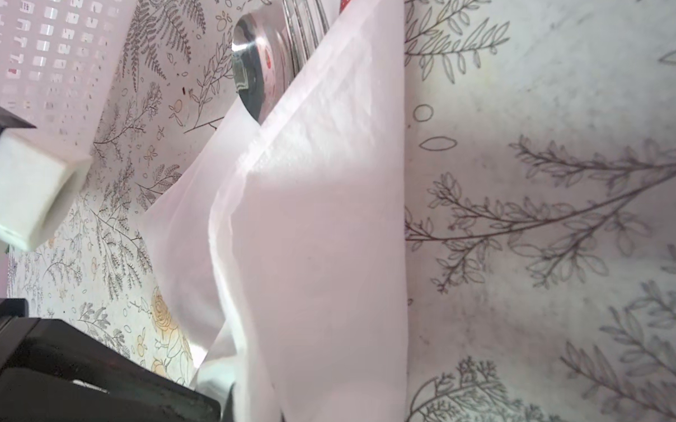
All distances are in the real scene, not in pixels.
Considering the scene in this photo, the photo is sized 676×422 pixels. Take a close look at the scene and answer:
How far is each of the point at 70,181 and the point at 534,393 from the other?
14.5 cm

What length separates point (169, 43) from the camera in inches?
8.90

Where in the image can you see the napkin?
[328,222]

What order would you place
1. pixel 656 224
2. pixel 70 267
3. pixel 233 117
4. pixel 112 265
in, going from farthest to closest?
pixel 70 267
pixel 112 265
pixel 233 117
pixel 656 224

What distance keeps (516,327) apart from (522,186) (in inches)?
1.45

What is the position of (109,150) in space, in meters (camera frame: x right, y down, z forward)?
(-0.188, -0.047, 0.278)

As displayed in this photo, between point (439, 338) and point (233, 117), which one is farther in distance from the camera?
point (233, 117)

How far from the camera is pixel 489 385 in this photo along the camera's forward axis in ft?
0.406

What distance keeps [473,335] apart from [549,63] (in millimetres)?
75

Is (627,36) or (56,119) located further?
(56,119)

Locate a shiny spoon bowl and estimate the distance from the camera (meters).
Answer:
[255, 60], 0.155 meters

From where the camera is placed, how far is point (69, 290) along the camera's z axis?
1.070 feet

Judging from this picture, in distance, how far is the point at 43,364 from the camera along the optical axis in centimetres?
12.2

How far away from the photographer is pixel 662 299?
104 mm

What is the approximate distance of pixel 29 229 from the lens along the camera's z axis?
0.093 metres

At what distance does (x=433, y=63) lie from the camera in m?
0.132

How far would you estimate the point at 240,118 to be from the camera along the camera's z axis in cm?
18.2

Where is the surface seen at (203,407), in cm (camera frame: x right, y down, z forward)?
(-5.4, 7.3, 14.6)
